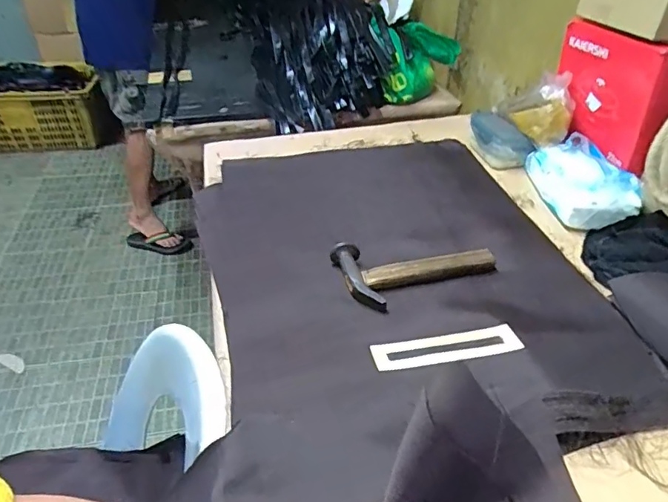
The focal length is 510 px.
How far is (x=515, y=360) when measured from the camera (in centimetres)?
54.0

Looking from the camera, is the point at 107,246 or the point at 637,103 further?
the point at 107,246

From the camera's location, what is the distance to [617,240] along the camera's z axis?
2.483ft

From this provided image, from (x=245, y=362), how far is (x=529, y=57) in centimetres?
115.5

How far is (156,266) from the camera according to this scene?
6.792ft

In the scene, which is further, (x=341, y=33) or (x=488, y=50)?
(x=488, y=50)

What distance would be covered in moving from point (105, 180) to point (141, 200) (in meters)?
0.763

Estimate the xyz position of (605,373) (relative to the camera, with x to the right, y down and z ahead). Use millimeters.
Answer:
(285, 129, 540)

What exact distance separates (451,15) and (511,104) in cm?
99.6

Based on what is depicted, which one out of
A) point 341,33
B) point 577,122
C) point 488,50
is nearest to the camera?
point 577,122

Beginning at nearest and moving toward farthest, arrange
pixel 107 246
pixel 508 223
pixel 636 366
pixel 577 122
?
pixel 636 366
pixel 508 223
pixel 577 122
pixel 107 246

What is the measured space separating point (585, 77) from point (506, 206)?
1.076 feet

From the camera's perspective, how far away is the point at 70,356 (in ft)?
5.594

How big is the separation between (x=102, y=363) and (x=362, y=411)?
139.1 centimetres

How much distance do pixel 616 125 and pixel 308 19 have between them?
0.839m

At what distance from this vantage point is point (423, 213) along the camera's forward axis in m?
0.775

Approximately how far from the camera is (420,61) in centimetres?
127.0

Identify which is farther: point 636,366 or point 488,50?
point 488,50

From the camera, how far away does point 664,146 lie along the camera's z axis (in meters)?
0.686

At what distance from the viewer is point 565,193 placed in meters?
0.797

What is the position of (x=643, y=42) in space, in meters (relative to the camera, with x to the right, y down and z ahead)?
(0.463, -0.312, 0.772)

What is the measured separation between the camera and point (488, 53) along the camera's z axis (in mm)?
1474

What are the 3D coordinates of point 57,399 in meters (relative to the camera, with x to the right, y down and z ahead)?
(-0.818, 0.440, 1.521)
